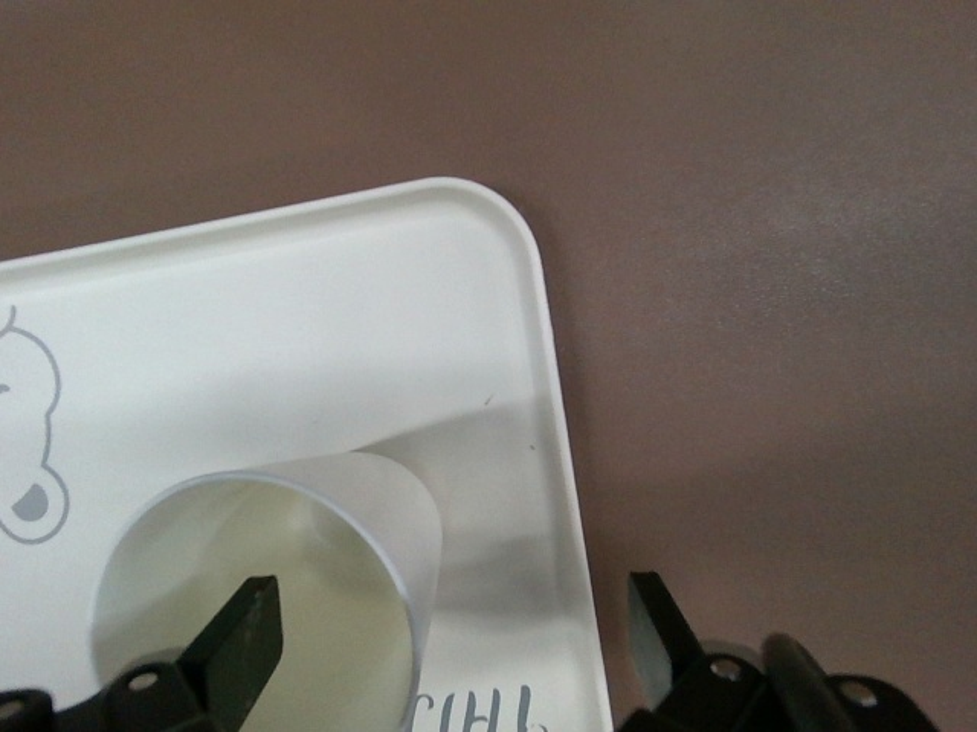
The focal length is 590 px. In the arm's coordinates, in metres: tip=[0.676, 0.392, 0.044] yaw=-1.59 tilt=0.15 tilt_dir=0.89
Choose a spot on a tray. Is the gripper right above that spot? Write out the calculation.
Tray: pixel (374, 321)
Where the gripper would land: (453, 583)
Gap right in the picture: about -0.034 m
Gap up in the picture: about 0.075 m
Picture right, in the arm's axes = (cos(yaw), sin(yaw)) = (cos(-1.59), sin(-1.59)) = (-0.019, -1.000)
Picture up, in the arm's axes = (-sin(yaw), cos(yaw)) = (1.000, -0.019)
Move = gap right * picture right + gap up * picture up = -0.034 * (-0.019, -1.000) + 0.075 * (1.000, -0.019) = (0.076, 0.033) m
Target = tip + move = (0.676, 0.392) + (0.076, 0.033) = (0.752, 0.425) m
Distance to move = sqrt(0.076^2 + 0.033^2) = 0.083 m
Lined up (within 0.02 m)? 0.083 >= 0.02, so no
